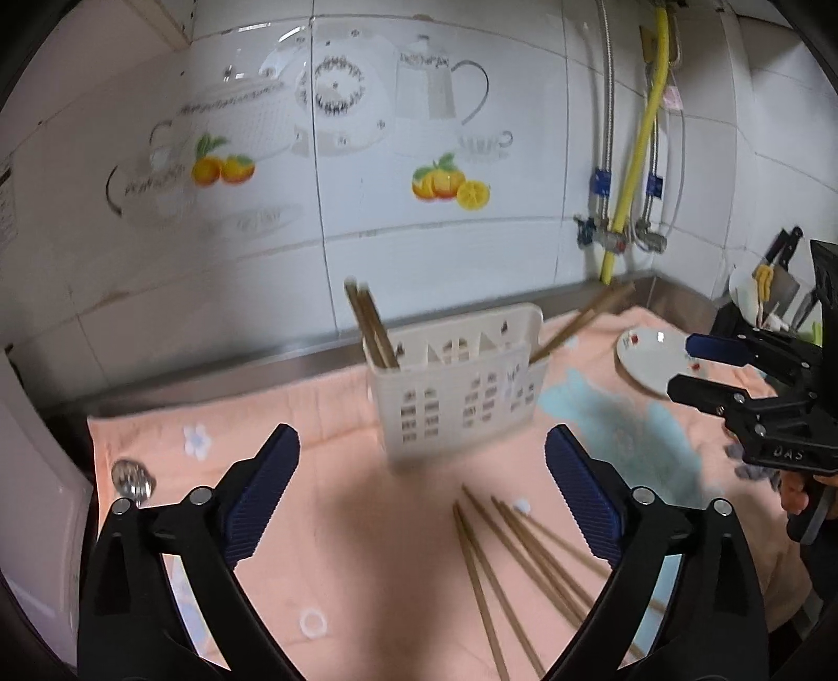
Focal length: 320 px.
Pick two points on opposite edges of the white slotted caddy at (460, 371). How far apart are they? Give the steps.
Actual size ≈ 14.2 cm
Opposite edges: (449, 317), (475, 444)
Apparent size = √((475 − 449)² + (444 − 317)²) = 130 px
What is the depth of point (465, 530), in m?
0.271
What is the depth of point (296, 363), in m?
0.334
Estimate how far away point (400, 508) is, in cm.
29.4
